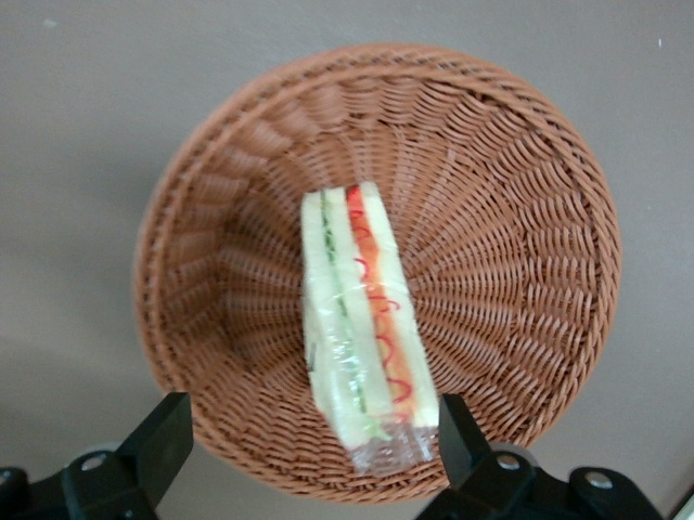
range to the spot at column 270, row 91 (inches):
8
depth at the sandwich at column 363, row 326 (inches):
8
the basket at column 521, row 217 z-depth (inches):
11
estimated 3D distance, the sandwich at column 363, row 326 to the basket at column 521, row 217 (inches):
6
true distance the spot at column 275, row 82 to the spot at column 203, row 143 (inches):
2
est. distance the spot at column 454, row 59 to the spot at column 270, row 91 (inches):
4
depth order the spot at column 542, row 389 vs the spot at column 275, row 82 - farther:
spot at column 542, row 389
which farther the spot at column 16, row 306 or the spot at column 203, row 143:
spot at column 16, row 306
